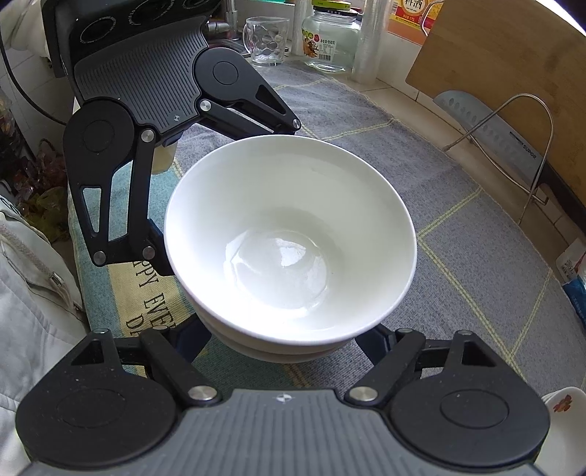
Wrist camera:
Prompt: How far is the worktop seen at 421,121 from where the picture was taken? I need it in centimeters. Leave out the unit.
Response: 35.5

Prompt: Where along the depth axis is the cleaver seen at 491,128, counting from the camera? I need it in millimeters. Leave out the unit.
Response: 248

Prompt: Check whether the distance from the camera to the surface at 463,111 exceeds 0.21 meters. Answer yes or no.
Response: Yes.

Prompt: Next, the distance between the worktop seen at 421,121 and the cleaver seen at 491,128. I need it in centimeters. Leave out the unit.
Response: 12.7

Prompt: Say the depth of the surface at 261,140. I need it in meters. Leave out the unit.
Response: 0.128

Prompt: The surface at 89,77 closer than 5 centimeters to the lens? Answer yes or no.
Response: No.

